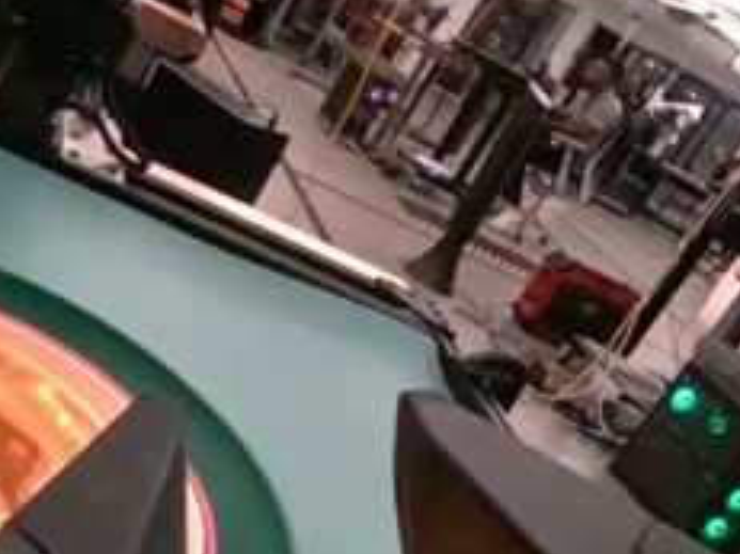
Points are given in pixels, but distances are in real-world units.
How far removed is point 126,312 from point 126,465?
0.53 meters

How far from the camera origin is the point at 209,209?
84.6 cm

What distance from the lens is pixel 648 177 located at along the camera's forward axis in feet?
17.68

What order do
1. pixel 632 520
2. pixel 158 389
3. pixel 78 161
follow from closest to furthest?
1. pixel 632 520
2. pixel 158 389
3. pixel 78 161

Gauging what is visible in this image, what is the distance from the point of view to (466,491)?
8.6 centimetres

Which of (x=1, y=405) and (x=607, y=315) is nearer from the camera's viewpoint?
(x=1, y=405)

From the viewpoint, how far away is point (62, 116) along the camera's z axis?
2.441 feet

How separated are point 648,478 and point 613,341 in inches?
38.33

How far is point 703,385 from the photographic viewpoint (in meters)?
3.99

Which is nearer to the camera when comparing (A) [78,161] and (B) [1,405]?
(B) [1,405]

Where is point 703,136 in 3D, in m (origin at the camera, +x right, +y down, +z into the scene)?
(1.595, -0.690, 5.439)

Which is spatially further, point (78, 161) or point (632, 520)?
point (78, 161)

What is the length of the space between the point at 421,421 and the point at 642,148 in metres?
5.48

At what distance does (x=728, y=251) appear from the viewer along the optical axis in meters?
4.48

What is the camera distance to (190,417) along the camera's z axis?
1.464ft

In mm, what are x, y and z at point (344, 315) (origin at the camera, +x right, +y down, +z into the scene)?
(-23, 31, 841)

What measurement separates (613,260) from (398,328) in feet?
14.10

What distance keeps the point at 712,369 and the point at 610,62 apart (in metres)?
2.00

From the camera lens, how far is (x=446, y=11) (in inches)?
217.58

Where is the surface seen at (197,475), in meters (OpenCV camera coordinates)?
(-0.070, 0.080, 0.415)

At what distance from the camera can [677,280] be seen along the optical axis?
474.6 centimetres

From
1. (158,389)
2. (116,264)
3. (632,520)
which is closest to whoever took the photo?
(632,520)

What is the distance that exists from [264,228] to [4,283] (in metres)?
0.43
